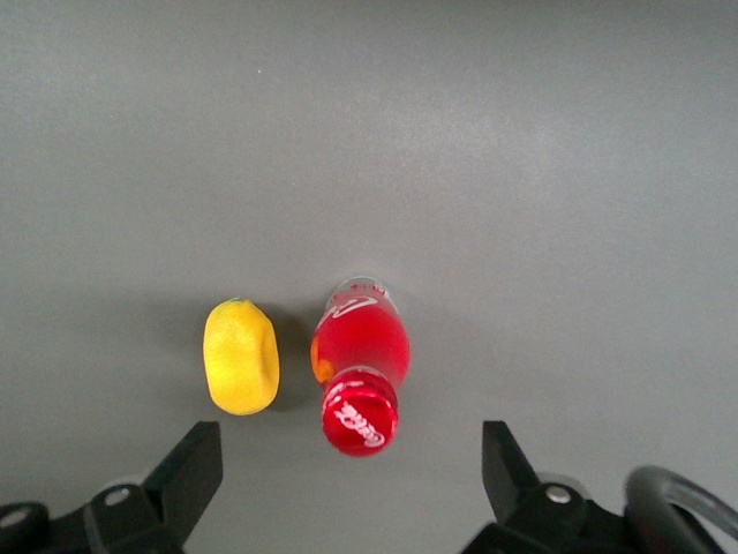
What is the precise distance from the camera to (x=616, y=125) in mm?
317

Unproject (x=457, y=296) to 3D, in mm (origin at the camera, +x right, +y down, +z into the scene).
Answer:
(61, 14, 330)

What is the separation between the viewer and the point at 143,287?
31.8cm

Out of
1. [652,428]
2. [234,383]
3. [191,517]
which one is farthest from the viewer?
[652,428]

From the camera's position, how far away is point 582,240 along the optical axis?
0.33 metres

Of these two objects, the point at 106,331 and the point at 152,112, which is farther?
the point at 106,331

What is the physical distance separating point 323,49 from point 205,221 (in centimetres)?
14.4

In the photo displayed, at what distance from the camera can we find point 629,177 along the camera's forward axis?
323 mm

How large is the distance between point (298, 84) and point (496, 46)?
0.14 meters

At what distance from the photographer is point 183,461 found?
11.3 cm

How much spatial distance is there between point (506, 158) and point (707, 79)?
155 millimetres

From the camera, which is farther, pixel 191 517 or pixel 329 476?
pixel 329 476

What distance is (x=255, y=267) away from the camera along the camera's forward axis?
32.0cm

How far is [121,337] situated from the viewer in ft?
1.06

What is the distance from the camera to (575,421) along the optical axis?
351mm

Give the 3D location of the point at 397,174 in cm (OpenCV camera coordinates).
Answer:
(1.6, -7.3, 31.5)

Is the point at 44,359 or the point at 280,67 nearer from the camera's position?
the point at 280,67

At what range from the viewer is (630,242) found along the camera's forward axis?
331 millimetres

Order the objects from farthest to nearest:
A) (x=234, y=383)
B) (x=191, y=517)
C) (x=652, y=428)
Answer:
(x=652, y=428) → (x=234, y=383) → (x=191, y=517)

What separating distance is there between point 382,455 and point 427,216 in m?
0.19

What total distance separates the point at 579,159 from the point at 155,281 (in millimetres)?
318

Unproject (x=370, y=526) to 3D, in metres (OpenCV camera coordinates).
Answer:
(-0.003, 0.201, 0.356)

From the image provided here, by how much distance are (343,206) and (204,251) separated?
104 mm
